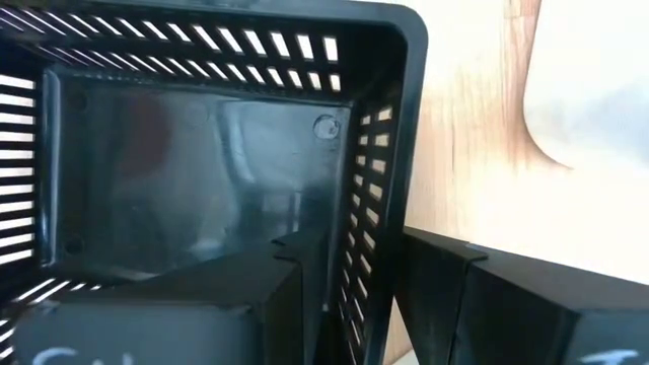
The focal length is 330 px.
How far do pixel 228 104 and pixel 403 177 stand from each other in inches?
4.11

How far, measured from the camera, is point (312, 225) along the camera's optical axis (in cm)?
15.8

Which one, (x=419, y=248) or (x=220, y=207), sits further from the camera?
(x=220, y=207)

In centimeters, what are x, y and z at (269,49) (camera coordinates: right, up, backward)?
(-2.0, 4.6, -11.1)

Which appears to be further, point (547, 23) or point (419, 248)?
point (547, 23)

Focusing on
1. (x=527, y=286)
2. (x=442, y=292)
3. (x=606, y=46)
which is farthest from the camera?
(x=606, y=46)

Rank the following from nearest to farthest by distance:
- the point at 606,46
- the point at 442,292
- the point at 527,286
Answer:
the point at 527,286 → the point at 442,292 → the point at 606,46

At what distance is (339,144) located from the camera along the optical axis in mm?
155

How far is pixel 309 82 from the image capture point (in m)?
0.136

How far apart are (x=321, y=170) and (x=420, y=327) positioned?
0.092 m

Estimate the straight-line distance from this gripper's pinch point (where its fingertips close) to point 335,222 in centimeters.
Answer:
4.7

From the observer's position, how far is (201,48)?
11.9cm

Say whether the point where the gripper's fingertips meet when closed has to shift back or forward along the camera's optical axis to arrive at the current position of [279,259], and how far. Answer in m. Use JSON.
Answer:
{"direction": "back", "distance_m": 0.043}

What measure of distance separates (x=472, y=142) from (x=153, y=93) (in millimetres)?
153

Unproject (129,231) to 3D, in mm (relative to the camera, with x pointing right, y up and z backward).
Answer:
(-101, -24, -166)

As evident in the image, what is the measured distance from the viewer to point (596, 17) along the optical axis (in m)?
0.141

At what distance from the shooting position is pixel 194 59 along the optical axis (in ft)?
0.430

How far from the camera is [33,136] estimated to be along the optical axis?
6.36 inches

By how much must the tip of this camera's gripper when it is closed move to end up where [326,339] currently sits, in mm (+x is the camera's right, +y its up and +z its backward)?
(-11, -47, -31)

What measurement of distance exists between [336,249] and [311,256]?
78mm

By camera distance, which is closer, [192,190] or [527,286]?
[527,286]

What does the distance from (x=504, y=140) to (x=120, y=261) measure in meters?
0.195

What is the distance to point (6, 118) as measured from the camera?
15.2 centimetres

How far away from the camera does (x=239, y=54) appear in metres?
0.120

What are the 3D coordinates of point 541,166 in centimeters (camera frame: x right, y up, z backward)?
(9.3, 0.8, -14.2)

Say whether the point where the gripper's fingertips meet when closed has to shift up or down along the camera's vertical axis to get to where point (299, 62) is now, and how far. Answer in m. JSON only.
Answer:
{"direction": "up", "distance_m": 0.064}
